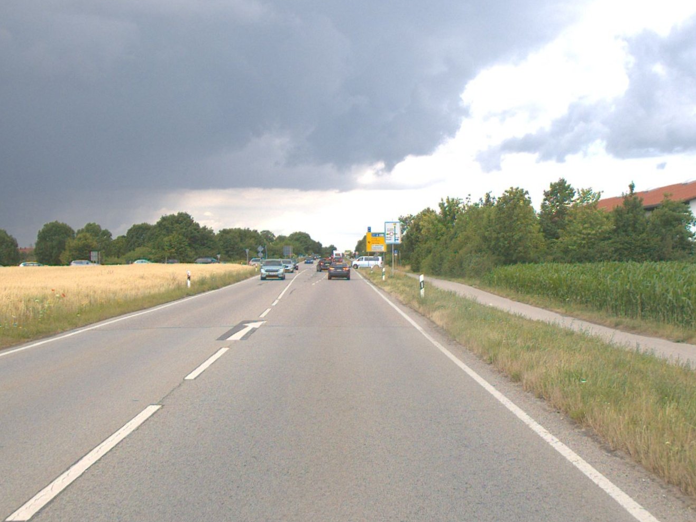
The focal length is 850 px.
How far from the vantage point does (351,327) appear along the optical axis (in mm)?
19780

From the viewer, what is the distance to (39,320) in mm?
20719

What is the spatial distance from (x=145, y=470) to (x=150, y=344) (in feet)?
33.3

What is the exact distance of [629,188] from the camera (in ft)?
209

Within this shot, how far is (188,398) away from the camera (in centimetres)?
951

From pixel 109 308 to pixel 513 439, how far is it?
806 inches

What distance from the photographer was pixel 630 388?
8.62m

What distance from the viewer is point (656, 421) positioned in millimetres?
7055

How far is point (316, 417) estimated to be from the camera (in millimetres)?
8475

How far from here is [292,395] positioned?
32.0 feet

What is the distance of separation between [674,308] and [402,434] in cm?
1776

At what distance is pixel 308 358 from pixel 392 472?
23.6 feet

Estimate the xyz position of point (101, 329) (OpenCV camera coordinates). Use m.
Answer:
(-5.82, 1.54, 20.23)

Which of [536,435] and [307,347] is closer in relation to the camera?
[536,435]

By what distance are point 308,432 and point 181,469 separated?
1.61 meters

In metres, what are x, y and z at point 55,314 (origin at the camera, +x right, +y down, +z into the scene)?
(-7.66, 1.34, 22.46)

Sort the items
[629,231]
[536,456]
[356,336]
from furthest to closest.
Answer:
[629,231] > [356,336] > [536,456]

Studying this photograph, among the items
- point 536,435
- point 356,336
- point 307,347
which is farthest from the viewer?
point 356,336

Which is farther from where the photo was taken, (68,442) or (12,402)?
(12,402)

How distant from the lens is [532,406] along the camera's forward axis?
919 cm

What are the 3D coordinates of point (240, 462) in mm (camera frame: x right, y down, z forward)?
(-820, 1465, 6530)

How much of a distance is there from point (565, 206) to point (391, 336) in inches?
2125

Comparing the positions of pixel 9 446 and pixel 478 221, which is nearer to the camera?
pixel 9 446
